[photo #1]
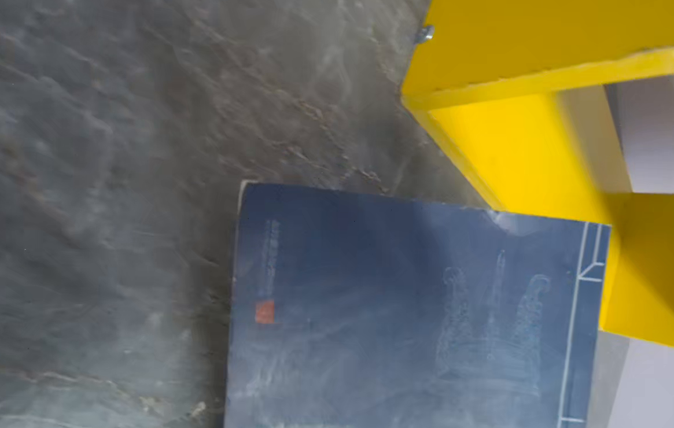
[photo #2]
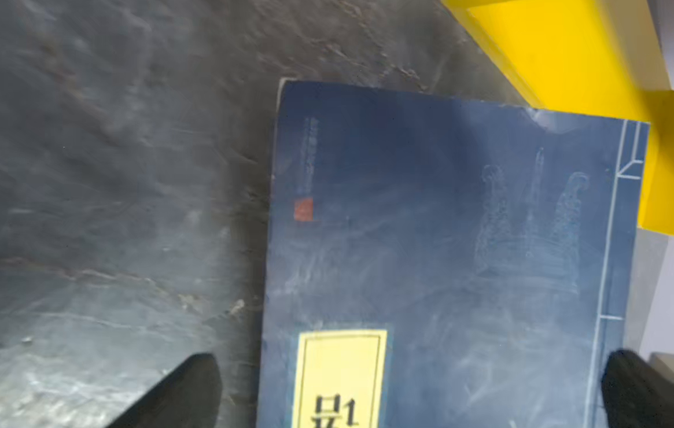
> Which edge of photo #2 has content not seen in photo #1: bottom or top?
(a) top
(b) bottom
(b)
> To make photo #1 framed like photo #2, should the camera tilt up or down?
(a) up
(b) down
(b)
